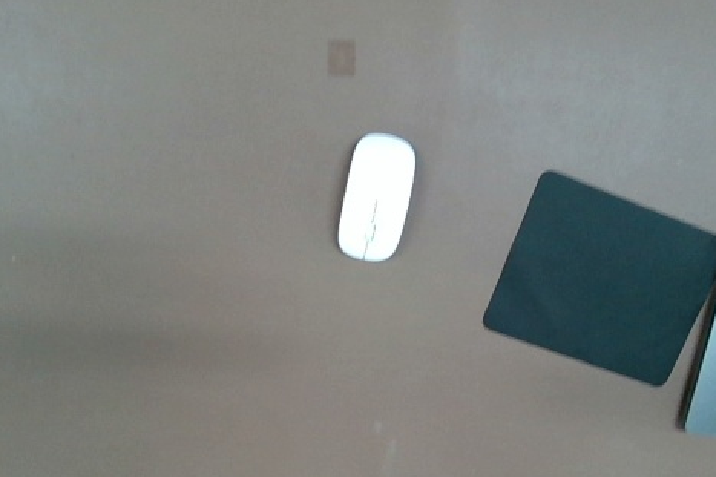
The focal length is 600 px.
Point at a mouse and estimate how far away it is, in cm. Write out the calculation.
Location: (384, 161)
Endpoints: (364, 259), (389, 134)
Span in pixels = √((389 − 364)² + (259 − 134)²) = 127 px
Physical span ≈ 11.3 cm
Depth = focal length × physical span / span in pixels = 600 × 11.3 / 127 = 53.4 cm
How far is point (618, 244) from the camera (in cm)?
57.0
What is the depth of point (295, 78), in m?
0.52
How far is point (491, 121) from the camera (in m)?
0.54
